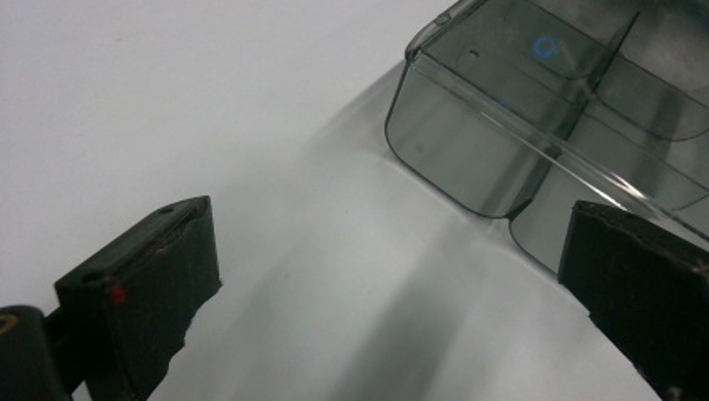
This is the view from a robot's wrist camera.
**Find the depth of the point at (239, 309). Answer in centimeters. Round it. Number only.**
12

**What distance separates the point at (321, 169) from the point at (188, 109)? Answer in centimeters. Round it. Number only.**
6

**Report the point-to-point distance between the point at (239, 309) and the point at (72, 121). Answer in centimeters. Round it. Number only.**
10

